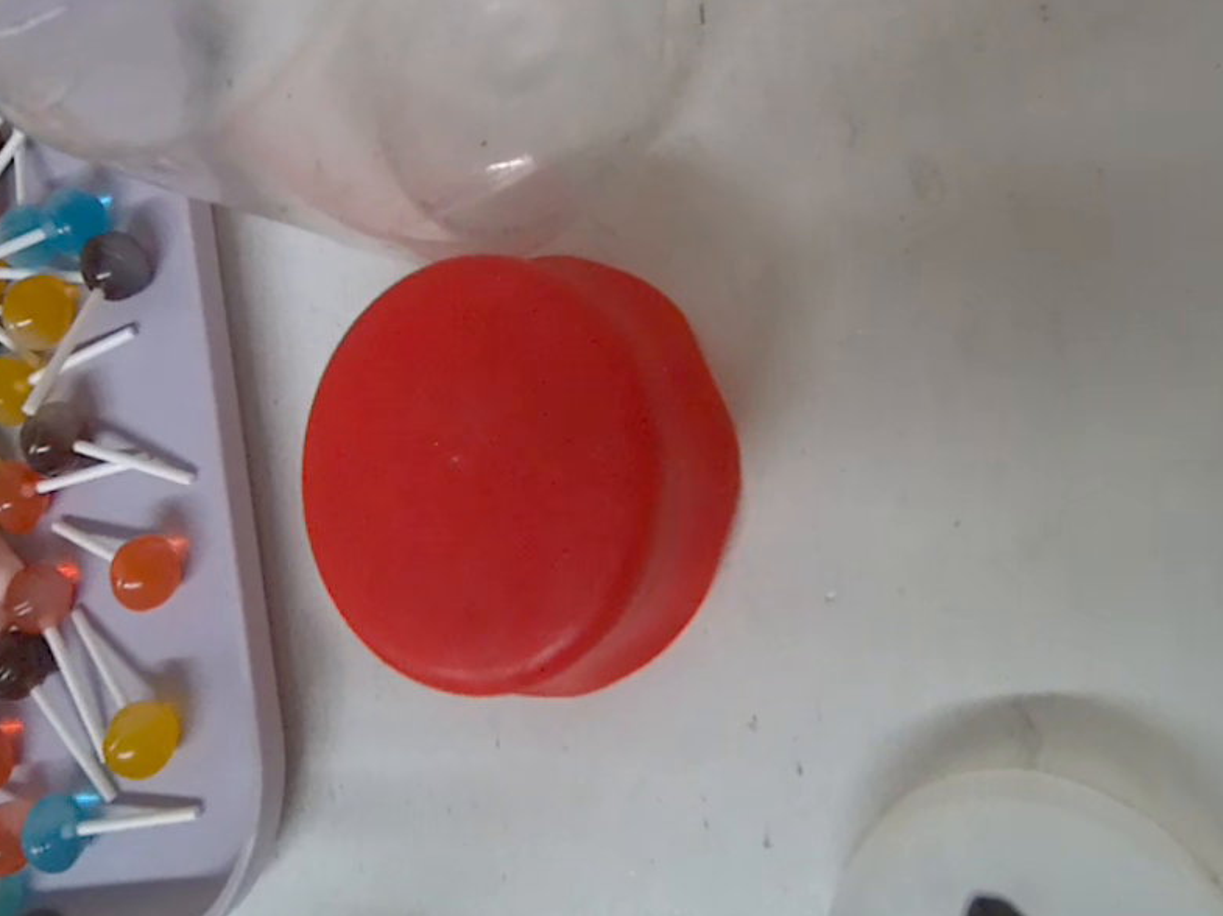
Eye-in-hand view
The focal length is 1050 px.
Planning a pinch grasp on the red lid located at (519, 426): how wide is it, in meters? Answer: 0.071 m
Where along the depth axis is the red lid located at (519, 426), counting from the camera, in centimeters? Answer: 15.7 cm
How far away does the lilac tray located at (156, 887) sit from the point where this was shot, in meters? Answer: 0.216 m
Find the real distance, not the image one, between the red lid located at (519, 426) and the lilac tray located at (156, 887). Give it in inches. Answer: 5.2 in
